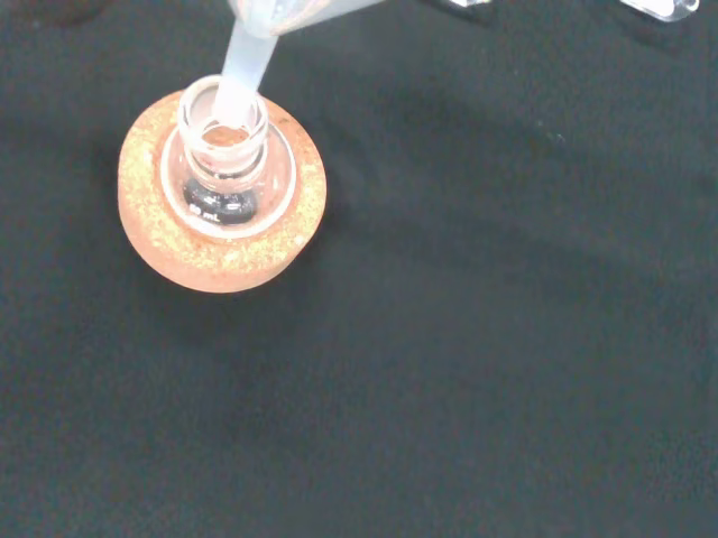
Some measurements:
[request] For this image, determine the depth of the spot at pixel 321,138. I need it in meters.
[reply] 0.314 m
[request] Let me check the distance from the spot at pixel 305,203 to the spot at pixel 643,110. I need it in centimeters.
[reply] 22.2 cm
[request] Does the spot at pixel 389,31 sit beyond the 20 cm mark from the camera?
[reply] yes
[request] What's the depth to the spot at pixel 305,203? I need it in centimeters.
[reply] 27.0 cm
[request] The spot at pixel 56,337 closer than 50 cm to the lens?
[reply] yes
